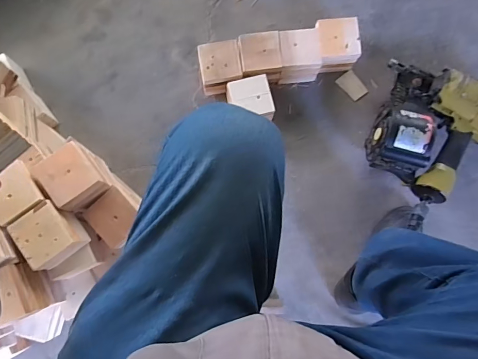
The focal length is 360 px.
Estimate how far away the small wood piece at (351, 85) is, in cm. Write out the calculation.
Edge pixels: (342, 74), (362, 98)
Real span ≈ 7.7 cm
Span in pixels = sqrt((362 - 342)^2 + (98 - 74)^2) = 31 px
Distance from the camera = focal length * real span / span in pixels = 360 * 7.7 / 31 = 89.4 cm
